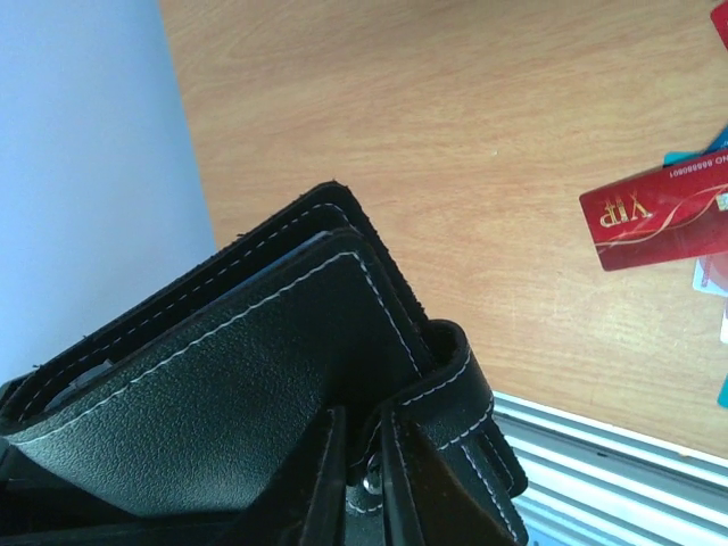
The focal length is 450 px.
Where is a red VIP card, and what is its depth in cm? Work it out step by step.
Pixel: (663, 215)
Edges: (652, 171), (676, 258)
Span in the image = √((676 − 652)² + (258 − 171)²) = 90 px
Actual span ≈ 5.3 cm
Depth = focal length × actual span ÷ span in the image = 450 × 5.3 ÷ 90 = 26.5 cm
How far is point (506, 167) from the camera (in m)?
0.319
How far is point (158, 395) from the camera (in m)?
0.077
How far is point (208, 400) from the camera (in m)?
0.079
